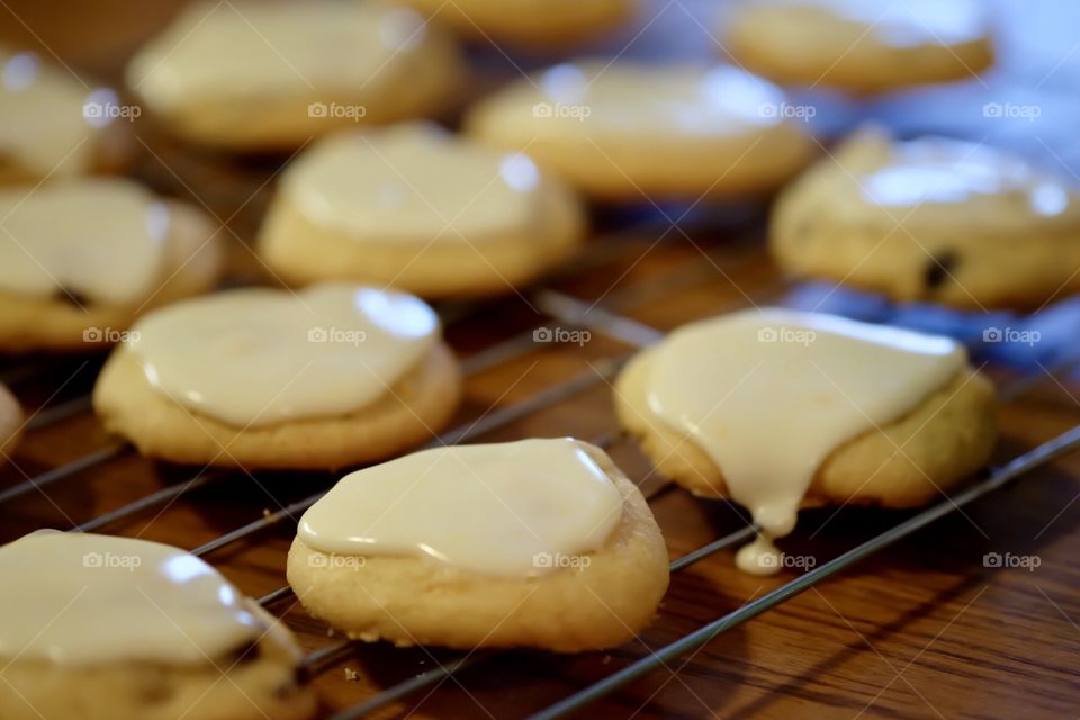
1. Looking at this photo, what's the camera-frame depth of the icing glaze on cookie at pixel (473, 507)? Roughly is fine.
29 cm
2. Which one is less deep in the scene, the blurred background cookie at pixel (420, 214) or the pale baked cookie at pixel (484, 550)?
the pale baked cookie
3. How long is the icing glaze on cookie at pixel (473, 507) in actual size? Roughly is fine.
5 cm
